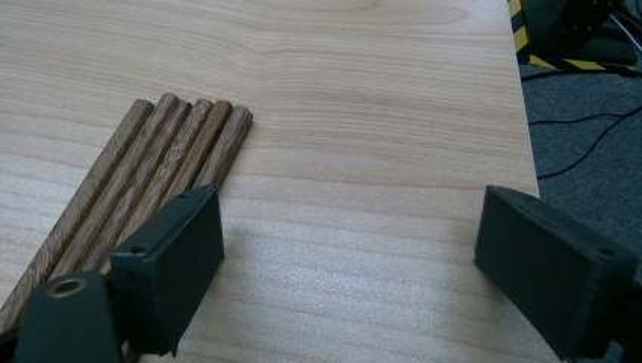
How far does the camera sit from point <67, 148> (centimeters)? 12.3
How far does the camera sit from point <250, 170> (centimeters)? 11.8
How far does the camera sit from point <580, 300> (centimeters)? 6.0
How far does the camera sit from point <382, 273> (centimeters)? 10.0
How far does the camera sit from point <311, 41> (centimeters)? 15.1
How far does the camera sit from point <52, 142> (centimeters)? 12.4
